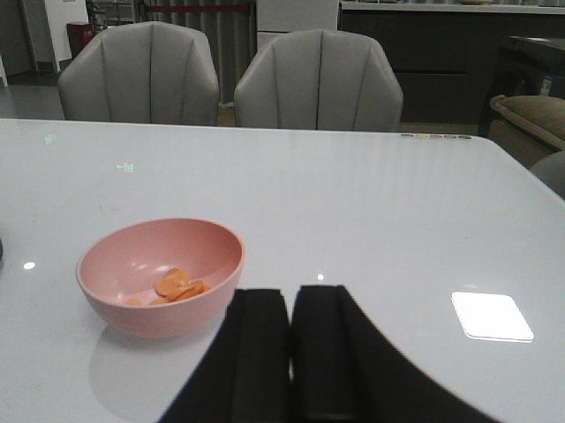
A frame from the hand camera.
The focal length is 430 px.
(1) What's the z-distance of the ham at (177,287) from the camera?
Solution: approx. 40.3 cm
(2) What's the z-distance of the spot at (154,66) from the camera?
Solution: approx. 135.9 cm
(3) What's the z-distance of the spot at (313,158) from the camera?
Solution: approx. 76.2 cm
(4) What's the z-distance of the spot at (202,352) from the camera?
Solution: approx. 34.9 cm
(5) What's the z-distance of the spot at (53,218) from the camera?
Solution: approx. 54.4 cm
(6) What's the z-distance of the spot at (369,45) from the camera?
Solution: approx. 126.3 cm
